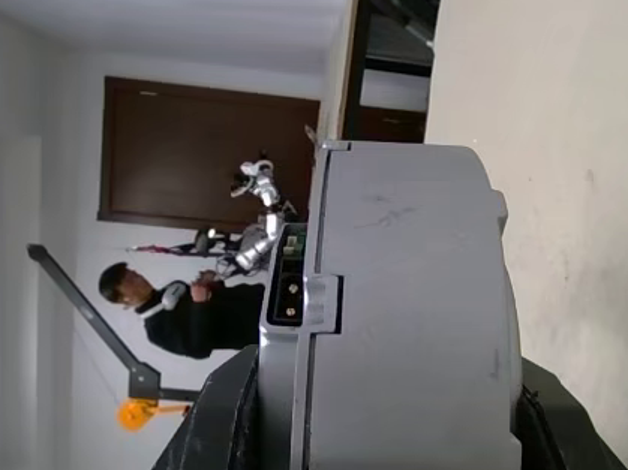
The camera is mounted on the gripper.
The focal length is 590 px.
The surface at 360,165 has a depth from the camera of 10 cm.
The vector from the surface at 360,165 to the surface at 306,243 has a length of 2 cm.
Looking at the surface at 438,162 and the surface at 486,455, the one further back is the surface at 438,162.
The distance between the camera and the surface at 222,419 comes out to 7 cm.
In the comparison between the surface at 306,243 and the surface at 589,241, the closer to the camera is the surface at 306,243.
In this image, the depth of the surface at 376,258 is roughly 8 cm.
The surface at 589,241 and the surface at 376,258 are 21 cm apart.
